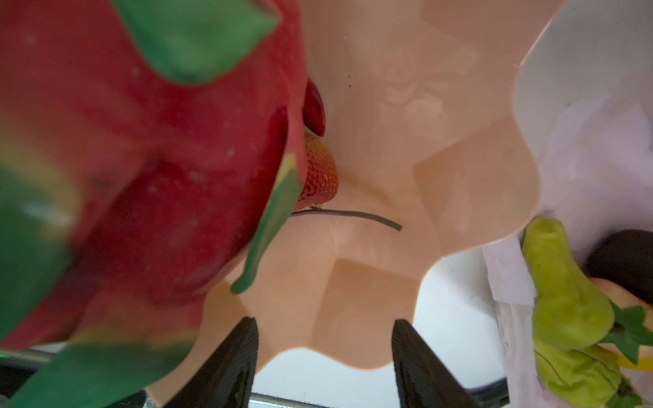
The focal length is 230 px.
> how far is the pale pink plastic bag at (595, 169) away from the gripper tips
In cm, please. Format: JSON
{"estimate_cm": 25.9}
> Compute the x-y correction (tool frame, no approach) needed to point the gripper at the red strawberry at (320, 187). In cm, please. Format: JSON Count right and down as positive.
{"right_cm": -0.2, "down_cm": -4.5}
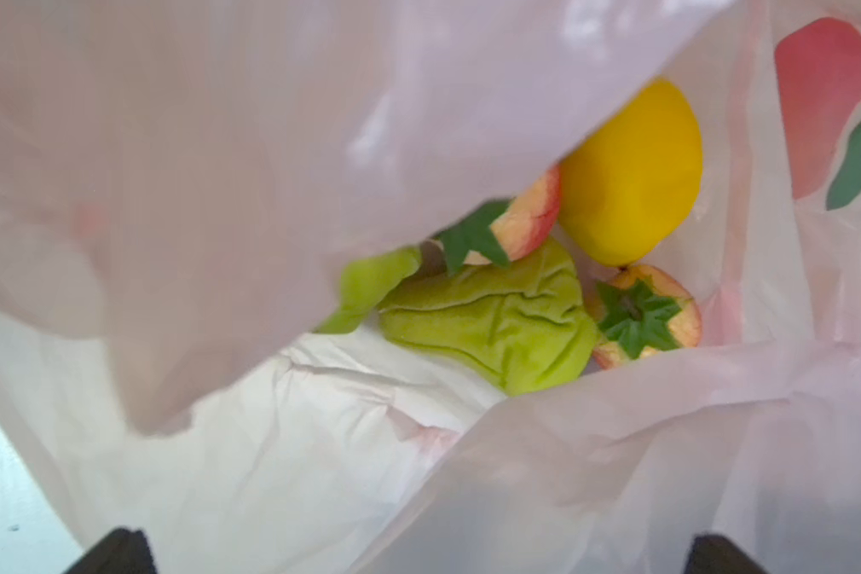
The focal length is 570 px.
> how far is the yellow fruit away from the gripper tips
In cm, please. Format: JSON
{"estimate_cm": 18.1}
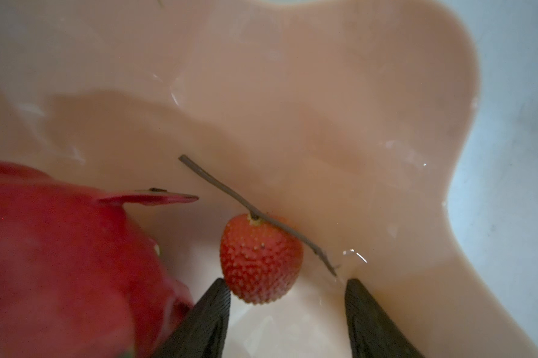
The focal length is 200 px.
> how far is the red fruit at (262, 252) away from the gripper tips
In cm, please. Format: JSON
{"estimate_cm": 2.2}
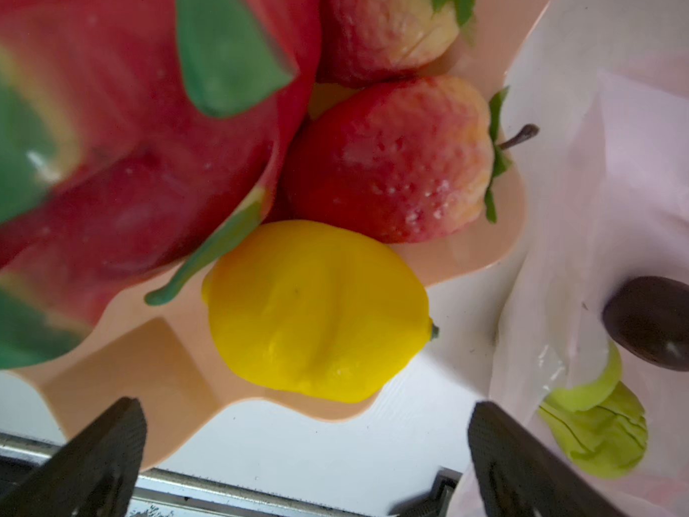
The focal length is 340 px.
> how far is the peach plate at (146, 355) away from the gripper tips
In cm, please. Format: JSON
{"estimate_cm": 8.9}
